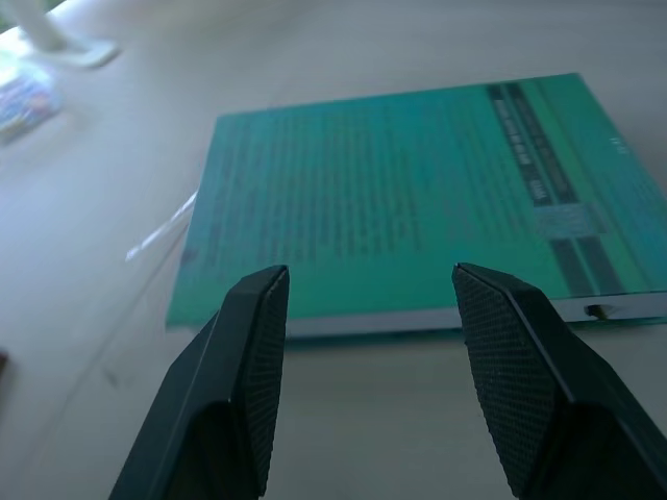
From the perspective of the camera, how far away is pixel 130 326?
22.8cm

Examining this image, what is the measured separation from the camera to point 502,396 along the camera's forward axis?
0.245 feet

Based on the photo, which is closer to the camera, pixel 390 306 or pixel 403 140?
pixel 390 306

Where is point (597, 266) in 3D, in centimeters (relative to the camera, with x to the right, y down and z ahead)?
(12.1, 0.6, 18.6)

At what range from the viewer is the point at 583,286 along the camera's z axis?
0.182 meters

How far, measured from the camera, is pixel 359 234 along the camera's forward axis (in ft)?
0.676

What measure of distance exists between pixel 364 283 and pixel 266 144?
11.7 cm

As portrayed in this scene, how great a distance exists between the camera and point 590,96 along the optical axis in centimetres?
25.3

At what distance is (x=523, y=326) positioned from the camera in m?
0.068

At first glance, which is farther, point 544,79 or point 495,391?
point 544,79

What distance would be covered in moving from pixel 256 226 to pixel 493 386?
159mm

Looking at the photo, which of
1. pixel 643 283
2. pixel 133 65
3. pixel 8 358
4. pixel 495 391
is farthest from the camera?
pixel 133 65

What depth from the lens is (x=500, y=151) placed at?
23.2cm

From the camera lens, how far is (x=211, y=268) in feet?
0.671

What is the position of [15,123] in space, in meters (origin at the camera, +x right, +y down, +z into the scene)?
(-0.282, -0.114, 0.358)

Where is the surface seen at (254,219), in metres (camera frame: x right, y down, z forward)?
(-0.042, -0.017, 0.219)

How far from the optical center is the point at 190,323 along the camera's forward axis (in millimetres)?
191

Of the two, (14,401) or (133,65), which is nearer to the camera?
(14,401)

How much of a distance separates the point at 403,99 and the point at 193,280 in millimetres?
172

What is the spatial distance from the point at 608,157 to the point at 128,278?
11.19 inches

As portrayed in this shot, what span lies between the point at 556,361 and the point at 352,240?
0.147 metres

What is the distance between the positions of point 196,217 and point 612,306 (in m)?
0.210

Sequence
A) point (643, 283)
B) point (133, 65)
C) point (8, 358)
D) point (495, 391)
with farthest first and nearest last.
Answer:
point (133, 65), point (8, 358), point (643, 283), point (495, 391)
